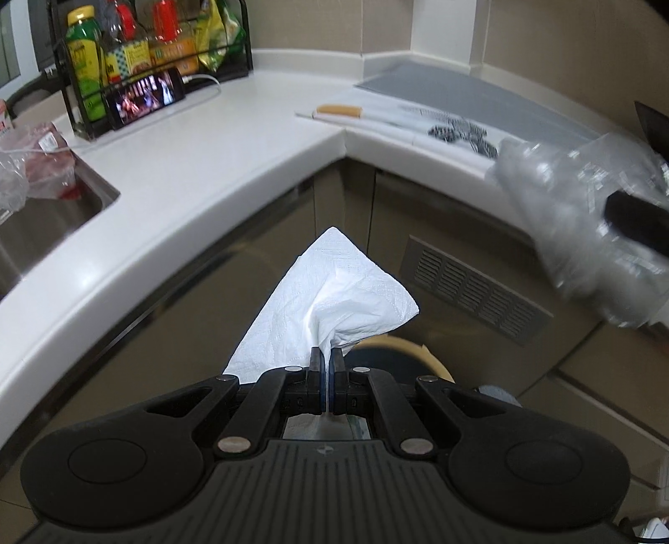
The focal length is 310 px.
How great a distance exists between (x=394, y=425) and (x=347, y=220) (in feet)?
1.42

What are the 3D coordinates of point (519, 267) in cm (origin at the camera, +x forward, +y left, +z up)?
(33.1, -23.5, 1.4)

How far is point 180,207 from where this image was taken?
247 millimetres

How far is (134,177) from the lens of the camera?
0.29 metres

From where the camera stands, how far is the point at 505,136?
0.34 meters

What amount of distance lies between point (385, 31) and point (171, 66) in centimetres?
43.9

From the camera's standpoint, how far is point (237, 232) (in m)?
0.30

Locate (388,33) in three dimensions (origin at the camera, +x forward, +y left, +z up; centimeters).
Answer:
(49.4, -12.7, 51.5)

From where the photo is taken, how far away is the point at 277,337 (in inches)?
6.36

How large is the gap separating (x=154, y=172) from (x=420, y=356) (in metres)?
0.49

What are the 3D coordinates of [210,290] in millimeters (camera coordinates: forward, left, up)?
(308, 122, -12)

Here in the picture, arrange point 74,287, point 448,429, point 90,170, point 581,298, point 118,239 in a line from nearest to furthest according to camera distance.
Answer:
1. point 448,429
2. point 74,287
3. point 118,239
4. point 581,298
5. point 90,170

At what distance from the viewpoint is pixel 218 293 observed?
12.60 inches

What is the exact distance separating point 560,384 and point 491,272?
0.24 meters

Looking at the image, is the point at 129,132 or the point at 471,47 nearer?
the point at 129,132

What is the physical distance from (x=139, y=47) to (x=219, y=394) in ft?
2.13

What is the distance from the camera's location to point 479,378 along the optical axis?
0.50 meters

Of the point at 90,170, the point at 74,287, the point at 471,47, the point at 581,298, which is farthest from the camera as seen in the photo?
the point at 471,47

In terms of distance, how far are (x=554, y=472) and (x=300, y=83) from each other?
644 mm

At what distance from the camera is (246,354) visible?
15.8 cm

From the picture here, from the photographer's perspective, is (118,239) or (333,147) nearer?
(118,239)

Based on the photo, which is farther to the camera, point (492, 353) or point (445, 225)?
point (492, 353)

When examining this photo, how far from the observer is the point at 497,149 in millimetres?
287
